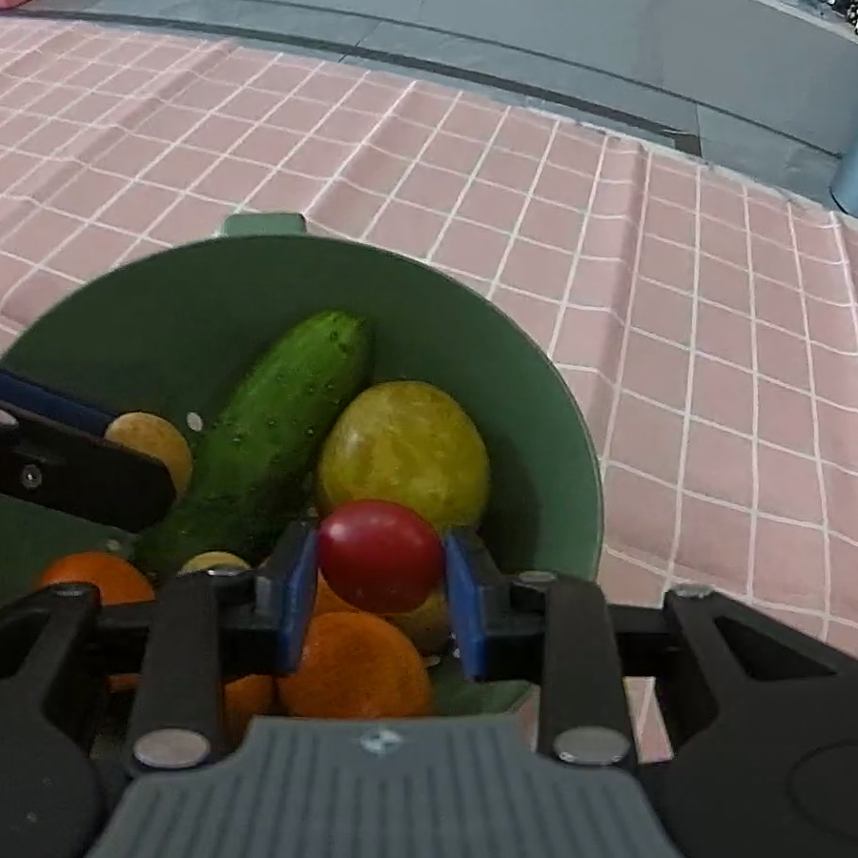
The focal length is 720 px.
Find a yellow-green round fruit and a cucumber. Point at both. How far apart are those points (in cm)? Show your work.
Yellow-green round fruit: at (404, 450), depth ≈ 22.8 cm
Cucumber: at (271, 425), depth ≈ 23.7 cm
Gap in the image plane ≈ 4.5 cm
Depth gap = 23.7 - 22.8 = 0.9 cm
Straight-line distance = sqrt(gap in the image plane^2 + depth gap^2) = sqrt(4.5^2 + 0.9^2) = 4.6 cm
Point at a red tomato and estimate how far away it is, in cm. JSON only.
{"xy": [381, 555], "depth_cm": 14.2}
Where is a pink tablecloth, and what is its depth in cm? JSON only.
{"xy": [396, 139], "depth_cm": 46.8}
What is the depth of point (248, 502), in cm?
22.9
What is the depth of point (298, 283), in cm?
26.9
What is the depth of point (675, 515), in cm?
28.9
